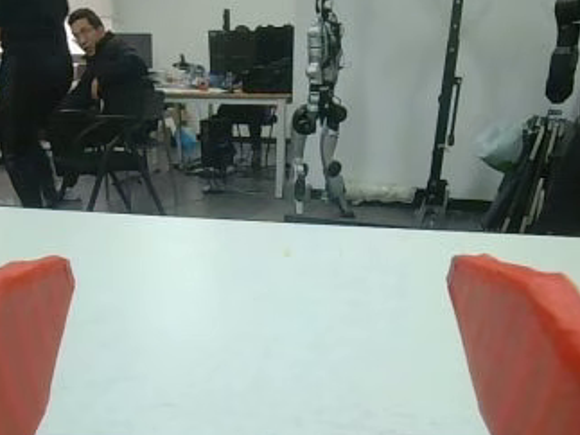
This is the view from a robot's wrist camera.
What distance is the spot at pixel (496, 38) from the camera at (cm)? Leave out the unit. 285.3
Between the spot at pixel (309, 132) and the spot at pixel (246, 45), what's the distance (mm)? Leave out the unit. 871
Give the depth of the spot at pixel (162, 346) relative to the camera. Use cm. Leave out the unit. 36.7
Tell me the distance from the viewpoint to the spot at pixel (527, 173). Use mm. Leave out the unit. 2306
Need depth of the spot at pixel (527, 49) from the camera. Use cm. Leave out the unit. 282.7
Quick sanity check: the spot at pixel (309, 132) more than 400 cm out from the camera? nope
